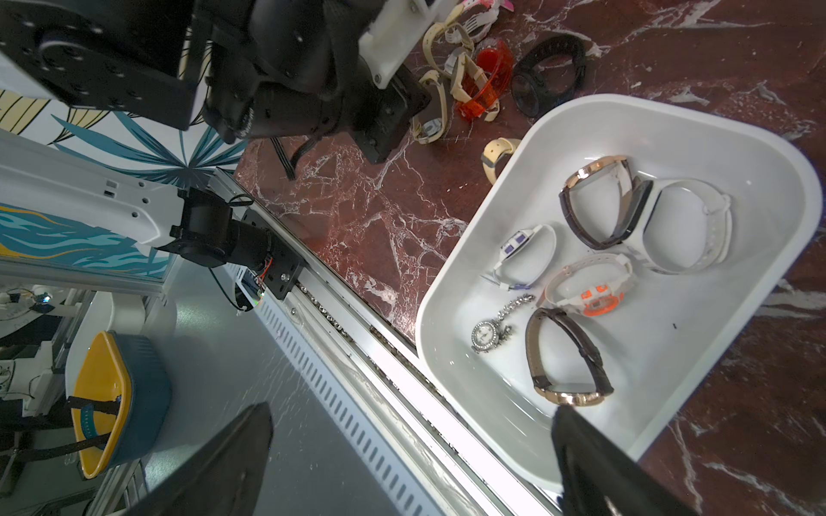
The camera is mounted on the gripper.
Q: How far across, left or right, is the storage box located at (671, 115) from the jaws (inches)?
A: 6.8in to the right
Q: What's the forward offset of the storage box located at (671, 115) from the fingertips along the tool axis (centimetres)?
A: 14.7cm
